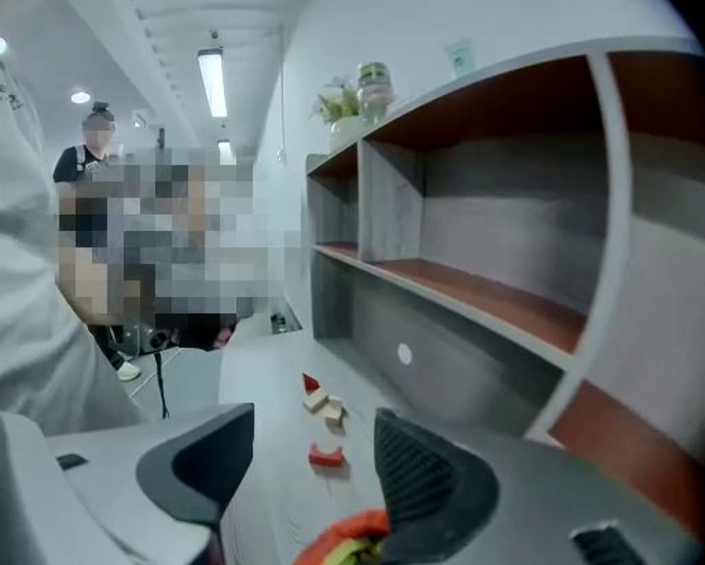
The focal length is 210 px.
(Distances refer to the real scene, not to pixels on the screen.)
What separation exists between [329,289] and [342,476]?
511 mm

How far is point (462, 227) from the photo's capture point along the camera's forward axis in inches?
12.39

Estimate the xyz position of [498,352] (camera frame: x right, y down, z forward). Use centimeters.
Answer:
(21.9, 9.8, 27.3)

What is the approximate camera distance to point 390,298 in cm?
50.3

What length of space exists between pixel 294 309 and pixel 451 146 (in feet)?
4.797

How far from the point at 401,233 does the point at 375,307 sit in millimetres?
246

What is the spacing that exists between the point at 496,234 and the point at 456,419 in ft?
1.087

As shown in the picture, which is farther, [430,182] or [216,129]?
[216,129]

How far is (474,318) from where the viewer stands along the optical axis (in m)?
0.174

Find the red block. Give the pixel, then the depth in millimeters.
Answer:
(325, 457), 293 millimeters

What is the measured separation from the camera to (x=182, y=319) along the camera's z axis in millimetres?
153

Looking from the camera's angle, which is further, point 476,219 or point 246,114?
point 246,114

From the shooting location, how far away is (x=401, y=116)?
22.4 cm

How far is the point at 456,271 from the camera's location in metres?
0.316

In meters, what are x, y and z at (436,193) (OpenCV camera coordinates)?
(0.149, -0.156, 0.347)

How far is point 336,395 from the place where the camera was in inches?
18.60

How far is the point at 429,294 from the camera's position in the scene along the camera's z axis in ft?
0.733

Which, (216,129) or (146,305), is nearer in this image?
(146,305)
